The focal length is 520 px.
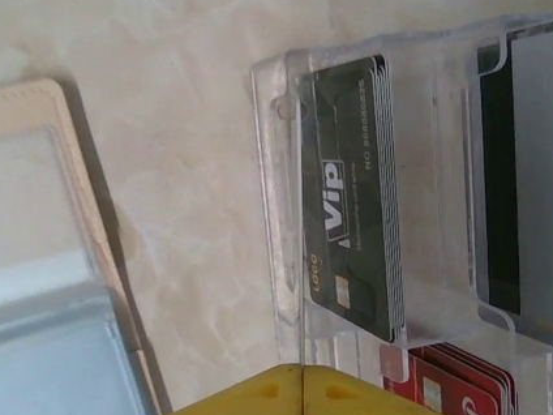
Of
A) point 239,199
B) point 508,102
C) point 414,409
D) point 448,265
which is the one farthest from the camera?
point 448,265

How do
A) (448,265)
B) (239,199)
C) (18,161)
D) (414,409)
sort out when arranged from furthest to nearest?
(448,265) > (239,199) > (18,161) > (414,409)

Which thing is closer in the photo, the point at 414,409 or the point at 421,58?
the point at 414,409

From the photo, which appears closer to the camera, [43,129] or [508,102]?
[508,102]

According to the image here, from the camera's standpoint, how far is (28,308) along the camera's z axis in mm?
179

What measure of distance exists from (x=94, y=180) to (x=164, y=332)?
0.206 ft

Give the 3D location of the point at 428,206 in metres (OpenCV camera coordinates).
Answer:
(0.065, 0.000, 0.218)

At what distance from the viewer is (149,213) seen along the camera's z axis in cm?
19.2

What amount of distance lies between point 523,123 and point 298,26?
0.304 feet

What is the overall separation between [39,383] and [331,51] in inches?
6.37

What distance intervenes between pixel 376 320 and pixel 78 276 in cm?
10.2

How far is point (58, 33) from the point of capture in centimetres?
17.7

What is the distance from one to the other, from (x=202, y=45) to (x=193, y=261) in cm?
8.1

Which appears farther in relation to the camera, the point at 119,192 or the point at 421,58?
the point at 421,58

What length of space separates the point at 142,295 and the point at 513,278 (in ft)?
0.431

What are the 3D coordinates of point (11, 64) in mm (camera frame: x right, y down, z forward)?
(-89, -48, 174)

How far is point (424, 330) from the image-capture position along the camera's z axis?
0.570 feet

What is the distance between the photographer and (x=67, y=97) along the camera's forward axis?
18.1cm

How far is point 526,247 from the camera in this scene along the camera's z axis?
15.3 centimetres

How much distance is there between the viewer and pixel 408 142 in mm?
213

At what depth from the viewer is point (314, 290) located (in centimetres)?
20.4

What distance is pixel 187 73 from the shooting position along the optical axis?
189 millimetres

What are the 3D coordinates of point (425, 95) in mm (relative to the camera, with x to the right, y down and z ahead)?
(63, -47, 212)
